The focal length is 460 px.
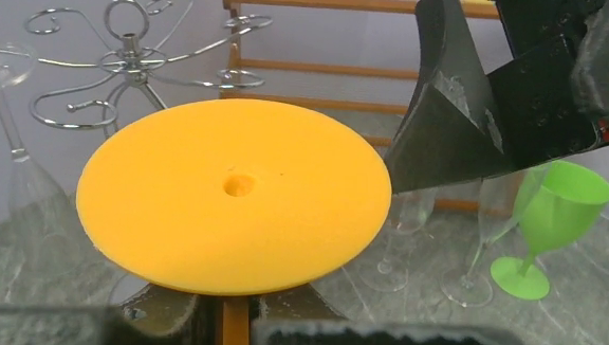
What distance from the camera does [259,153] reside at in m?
0.117

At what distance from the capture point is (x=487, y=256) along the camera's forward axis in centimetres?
66.8

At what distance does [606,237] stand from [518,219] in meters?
0.287

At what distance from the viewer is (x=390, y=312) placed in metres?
0.574

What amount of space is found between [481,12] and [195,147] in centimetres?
61.3

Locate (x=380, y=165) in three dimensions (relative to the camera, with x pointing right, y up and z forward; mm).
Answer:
(19, 2, 117)

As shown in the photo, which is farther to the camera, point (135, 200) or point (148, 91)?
point (148, 91)

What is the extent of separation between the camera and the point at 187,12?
712 mm

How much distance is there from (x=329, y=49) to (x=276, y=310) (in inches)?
37.58

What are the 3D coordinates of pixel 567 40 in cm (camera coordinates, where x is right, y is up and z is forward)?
(10.7, 5.4, 19.7)

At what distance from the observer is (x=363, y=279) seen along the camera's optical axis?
2.009 feet

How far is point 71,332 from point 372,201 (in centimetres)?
8.2

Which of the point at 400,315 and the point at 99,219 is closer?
the point at 99,219

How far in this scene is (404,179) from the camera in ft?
0.593

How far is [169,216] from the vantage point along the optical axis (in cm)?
9.8

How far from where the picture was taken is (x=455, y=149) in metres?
0.197

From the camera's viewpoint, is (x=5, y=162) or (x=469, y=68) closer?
(x=469, y=68)

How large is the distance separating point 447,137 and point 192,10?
2.032 feet

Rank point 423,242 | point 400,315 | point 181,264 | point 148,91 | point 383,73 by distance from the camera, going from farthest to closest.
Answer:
1. point 383,73
2. point 423,242
3. point 400,315
4. point 148,91
5. point 181,264

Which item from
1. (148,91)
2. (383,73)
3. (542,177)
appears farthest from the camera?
(383,73)

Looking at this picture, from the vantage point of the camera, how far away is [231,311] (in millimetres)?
86

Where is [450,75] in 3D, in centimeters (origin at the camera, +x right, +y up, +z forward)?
(6.4, 4.3, 20.8)

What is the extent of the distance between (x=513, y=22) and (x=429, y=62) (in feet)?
0.170
